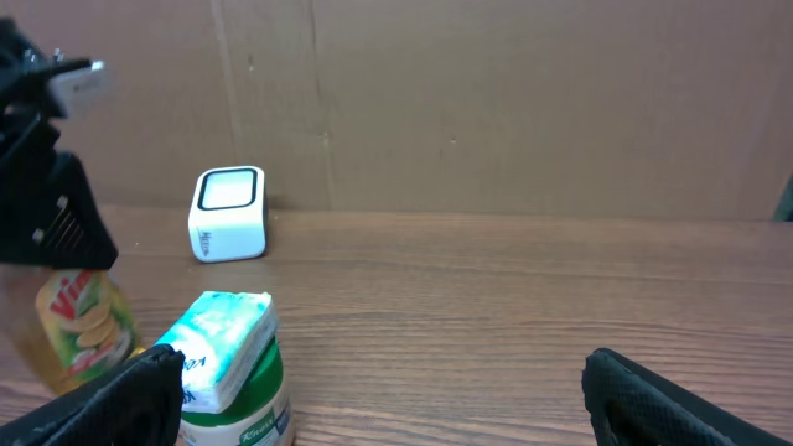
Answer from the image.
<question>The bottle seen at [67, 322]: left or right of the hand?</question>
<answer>left</answer>
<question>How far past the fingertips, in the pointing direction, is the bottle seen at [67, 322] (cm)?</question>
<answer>13.0</answer>
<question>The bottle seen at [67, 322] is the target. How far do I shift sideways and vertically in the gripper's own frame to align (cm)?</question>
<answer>left 20.8; down 9.3</answer>
